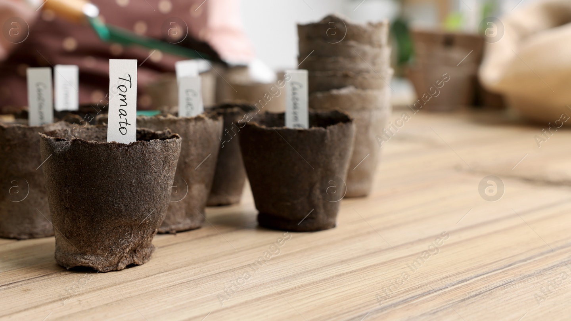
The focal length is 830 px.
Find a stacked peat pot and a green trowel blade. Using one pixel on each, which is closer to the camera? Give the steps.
Stacked peat pot: pixel (351, 85), depth ≈ 71.9 cm
Green trowel blade: pixel (141, 41), depth ≈ 91.3 cm
Comparison: 71.9 < 91.3
Answer: stacked peat pot
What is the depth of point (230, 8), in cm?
120.6
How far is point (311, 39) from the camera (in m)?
0.719
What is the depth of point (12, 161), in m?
0.615
